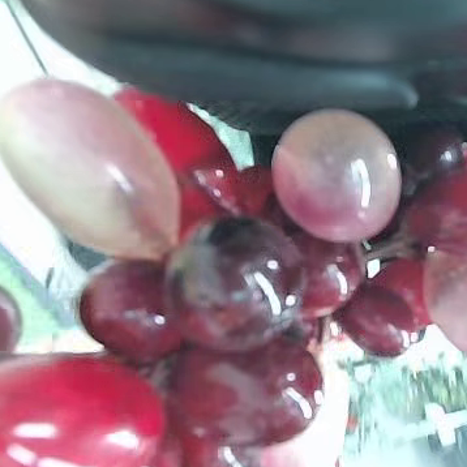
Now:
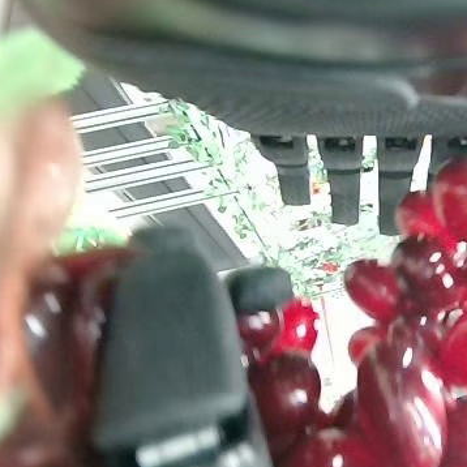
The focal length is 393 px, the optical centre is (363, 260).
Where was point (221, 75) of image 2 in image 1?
on the gripper
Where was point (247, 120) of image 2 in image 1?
on the gripper
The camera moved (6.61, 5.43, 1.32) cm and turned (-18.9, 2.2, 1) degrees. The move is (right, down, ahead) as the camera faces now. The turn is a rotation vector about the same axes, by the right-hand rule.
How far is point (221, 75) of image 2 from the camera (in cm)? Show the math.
In image 1: it moves with the camera, so can't triangulate
Estimated depth: about 5.3 cm
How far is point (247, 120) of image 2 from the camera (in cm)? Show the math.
In image 1: it moves with the camera, so can't triangulate
Estimated depth: about 7.1 cm
